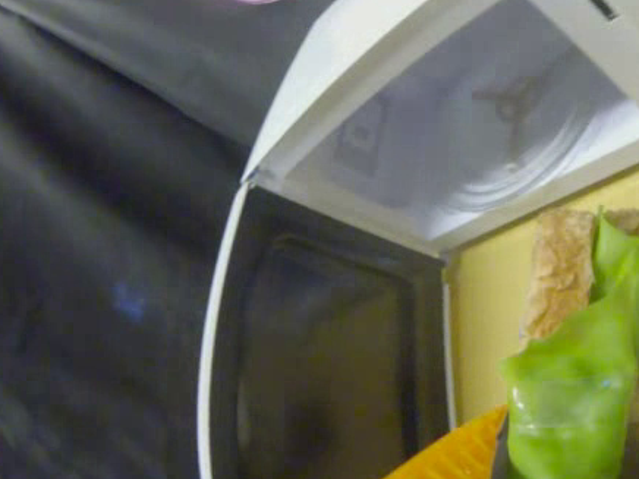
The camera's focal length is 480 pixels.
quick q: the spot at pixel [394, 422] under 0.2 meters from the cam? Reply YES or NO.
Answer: NO
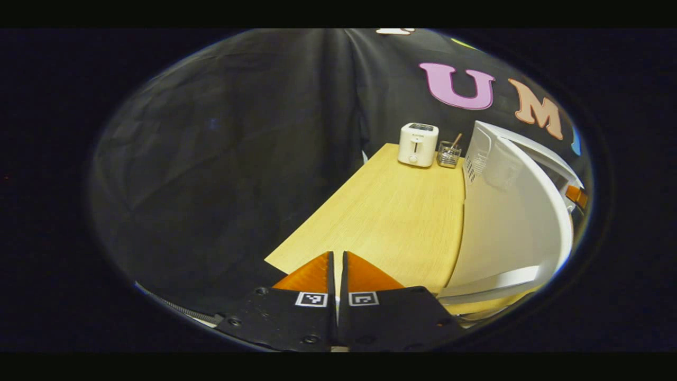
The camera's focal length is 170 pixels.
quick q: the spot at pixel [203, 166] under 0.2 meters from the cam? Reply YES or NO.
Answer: NO
